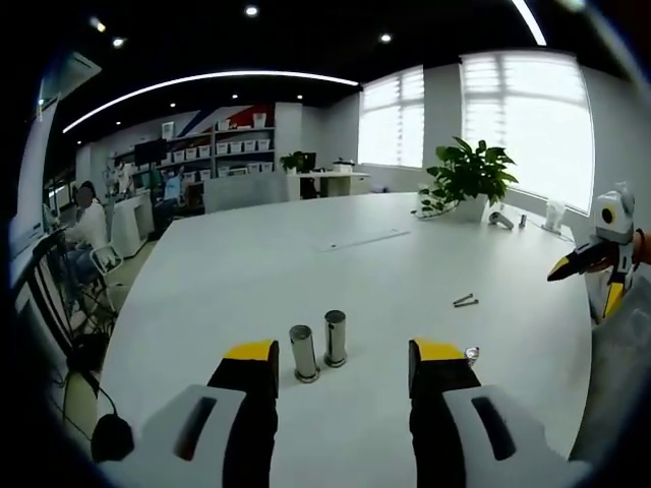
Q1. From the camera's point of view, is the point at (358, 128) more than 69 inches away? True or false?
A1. true

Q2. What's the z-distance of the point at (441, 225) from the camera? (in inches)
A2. The depth is 28 inches.

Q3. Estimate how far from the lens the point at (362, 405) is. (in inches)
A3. Looks like 6 inches.

